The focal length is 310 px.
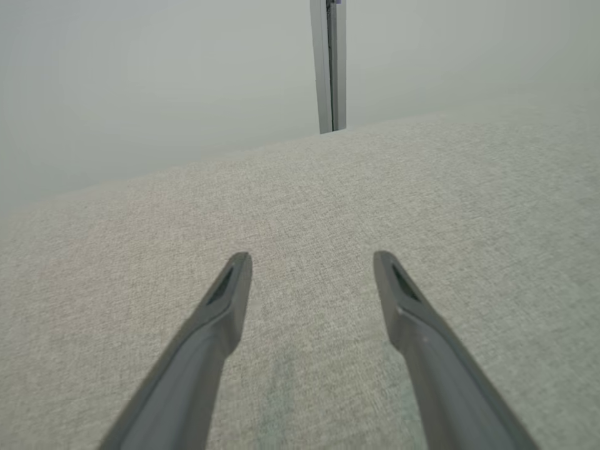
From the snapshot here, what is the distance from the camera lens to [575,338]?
122mm

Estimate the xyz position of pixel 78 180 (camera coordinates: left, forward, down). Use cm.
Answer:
(39.6, 56.7, -7.9)

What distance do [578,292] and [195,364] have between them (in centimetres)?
17.7

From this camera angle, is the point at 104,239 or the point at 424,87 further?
the point at 424,87

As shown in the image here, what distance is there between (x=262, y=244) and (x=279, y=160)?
0.13 m

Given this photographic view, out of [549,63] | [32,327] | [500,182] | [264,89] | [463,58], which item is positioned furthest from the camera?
[549,63]

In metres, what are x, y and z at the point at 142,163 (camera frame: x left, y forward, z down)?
(0.289, 0.582, -0.113)

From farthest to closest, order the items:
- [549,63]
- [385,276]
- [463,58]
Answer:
[549,63]
[463,58]
[385,276]

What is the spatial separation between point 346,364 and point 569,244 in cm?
14.7

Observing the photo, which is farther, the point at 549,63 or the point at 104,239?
the point at 549,63

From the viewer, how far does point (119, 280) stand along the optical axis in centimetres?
19.0

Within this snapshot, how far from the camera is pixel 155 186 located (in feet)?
0.99

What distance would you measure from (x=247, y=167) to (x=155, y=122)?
0.34 m

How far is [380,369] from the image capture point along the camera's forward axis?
12.4 cm

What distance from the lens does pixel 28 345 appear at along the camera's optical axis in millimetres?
161

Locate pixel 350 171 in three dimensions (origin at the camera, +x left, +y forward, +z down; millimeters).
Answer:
(-43, 258, -45)

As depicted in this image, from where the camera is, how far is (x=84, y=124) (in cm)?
52.3

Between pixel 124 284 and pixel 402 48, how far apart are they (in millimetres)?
653

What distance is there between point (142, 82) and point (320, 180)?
0.42 metres

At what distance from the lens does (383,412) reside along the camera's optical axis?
0.11 meters

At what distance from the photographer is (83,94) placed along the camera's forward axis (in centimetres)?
49.9

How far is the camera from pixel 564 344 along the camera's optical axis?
0.396 ft

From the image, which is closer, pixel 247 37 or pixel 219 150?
pixel 247 37
